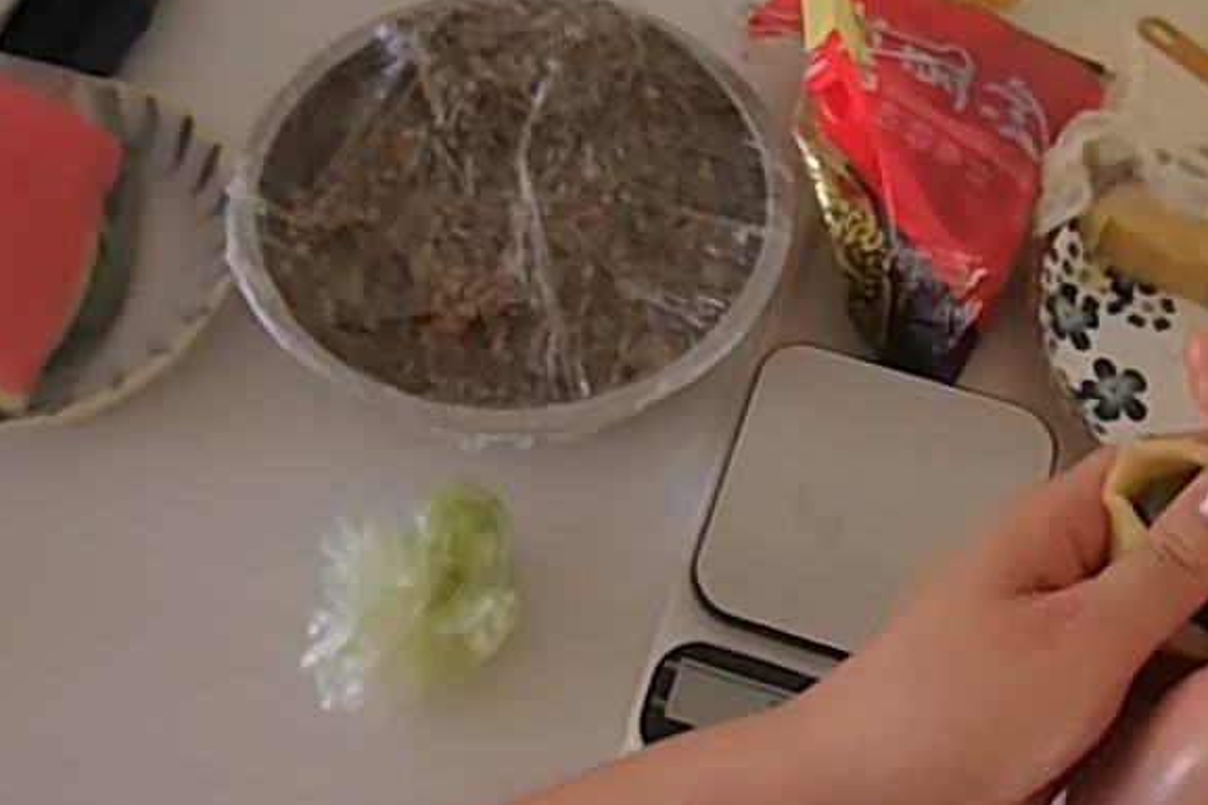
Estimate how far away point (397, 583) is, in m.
0.412
